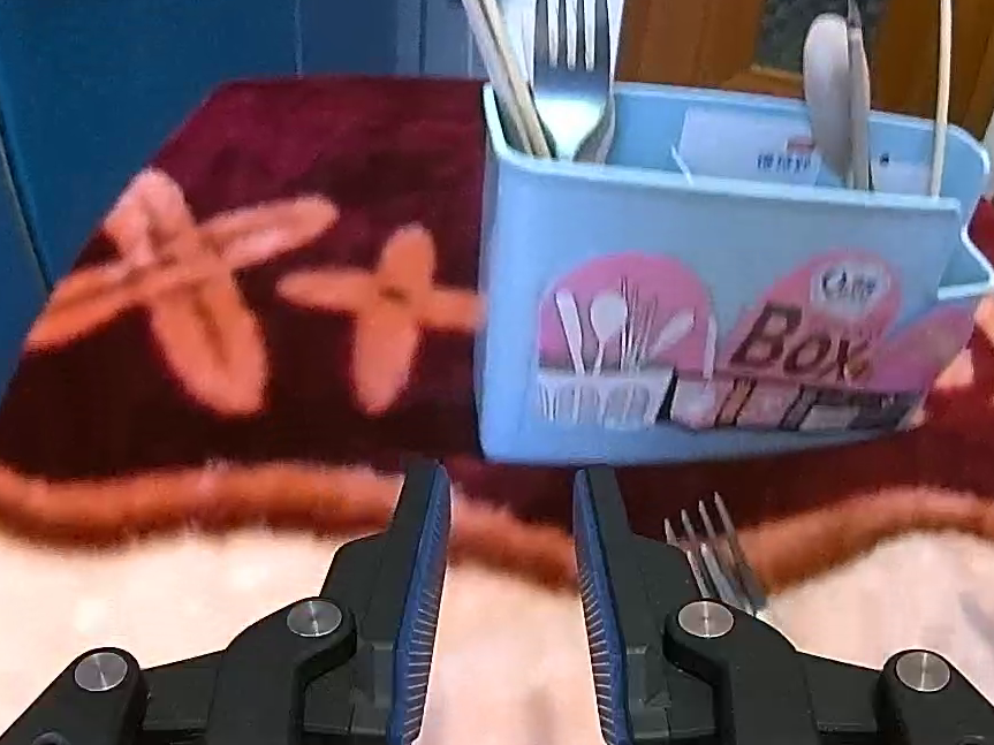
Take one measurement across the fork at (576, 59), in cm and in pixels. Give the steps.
Real size ≈ 2.3 cm
Edges: (533, 60), (610, 59)
Apparent size = √((610 − 533)² + (60 − 59)²) = 77 px
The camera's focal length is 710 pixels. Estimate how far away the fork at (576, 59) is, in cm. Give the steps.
Depth = focal length × real size / apparent size = 710 × 2.3 / 77 = 21.2 cm
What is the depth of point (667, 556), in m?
0.09
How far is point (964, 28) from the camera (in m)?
1.19
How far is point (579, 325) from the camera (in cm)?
20.4
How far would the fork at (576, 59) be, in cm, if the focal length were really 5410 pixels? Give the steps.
Depth = focal length × real size / apparent size = 5410 × 2.3 / 77 = 161.6 cm
